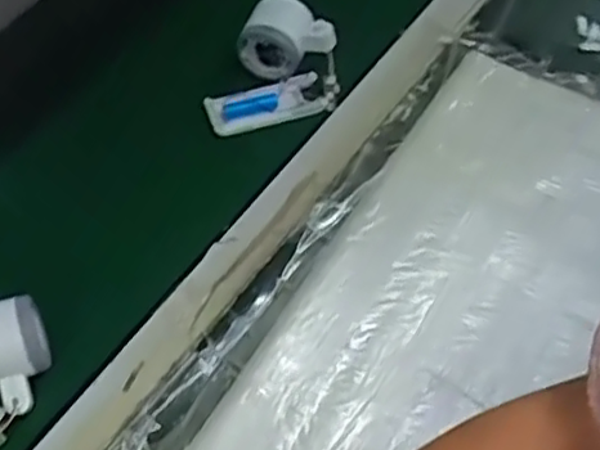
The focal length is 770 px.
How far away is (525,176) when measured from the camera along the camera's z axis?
2.213 feet

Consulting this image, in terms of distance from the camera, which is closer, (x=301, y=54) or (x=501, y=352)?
(x=501, y=352)

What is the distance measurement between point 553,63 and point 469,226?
0.689 ft

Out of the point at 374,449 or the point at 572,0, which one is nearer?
the point at 374,449

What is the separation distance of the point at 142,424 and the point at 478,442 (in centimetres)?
26.4

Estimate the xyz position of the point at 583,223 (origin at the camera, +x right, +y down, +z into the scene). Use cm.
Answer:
(23.1, 0.0, 67.0)

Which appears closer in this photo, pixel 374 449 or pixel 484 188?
pixel 374 449

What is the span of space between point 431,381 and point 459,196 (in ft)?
0.522

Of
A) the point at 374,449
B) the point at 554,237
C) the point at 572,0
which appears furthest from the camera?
the point at 572,0

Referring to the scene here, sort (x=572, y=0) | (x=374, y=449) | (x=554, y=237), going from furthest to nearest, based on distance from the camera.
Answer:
1. (x=572, y=0)
2. (x=554, y=237)
3. (x=374, y=449)

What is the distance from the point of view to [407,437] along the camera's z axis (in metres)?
0.574

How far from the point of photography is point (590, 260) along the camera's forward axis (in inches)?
26.03

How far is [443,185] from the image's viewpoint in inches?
26.17

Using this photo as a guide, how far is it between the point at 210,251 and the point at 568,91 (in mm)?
362

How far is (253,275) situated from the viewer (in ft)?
2.035

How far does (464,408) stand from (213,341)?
0.646 feet

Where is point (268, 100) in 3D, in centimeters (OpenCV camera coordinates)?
(-2.9, -10.9, 69.9)

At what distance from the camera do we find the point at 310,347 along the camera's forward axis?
59.1 centimetres

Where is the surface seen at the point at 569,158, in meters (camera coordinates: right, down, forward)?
(0.225, -0.054, 0.690)

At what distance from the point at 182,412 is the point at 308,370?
0.100 metres

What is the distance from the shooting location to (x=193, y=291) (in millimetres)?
624

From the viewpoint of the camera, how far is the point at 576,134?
2.317ft

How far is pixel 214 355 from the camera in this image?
0.587 m
